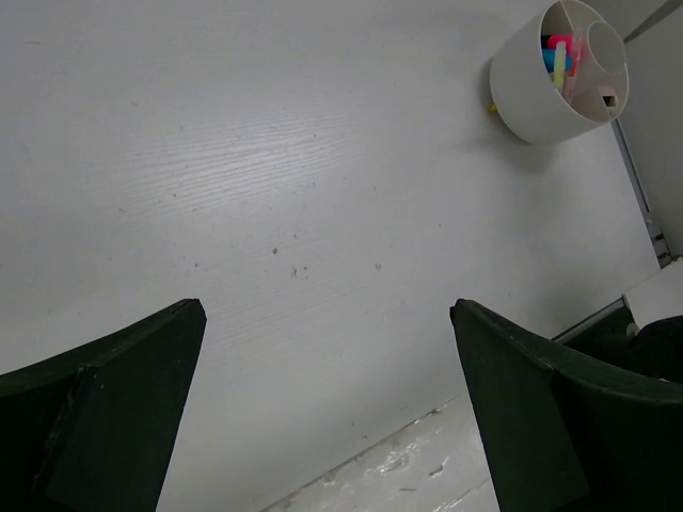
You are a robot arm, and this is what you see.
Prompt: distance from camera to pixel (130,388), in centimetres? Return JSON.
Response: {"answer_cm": 10.0}

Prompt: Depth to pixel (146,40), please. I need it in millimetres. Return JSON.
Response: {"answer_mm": 363}

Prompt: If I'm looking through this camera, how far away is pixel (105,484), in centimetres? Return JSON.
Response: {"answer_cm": 9.0}

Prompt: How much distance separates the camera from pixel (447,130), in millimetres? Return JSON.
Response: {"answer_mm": 492}

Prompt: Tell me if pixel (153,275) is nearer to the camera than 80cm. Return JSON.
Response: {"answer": true}

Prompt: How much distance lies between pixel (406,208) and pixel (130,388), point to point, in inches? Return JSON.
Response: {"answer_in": 15.0}

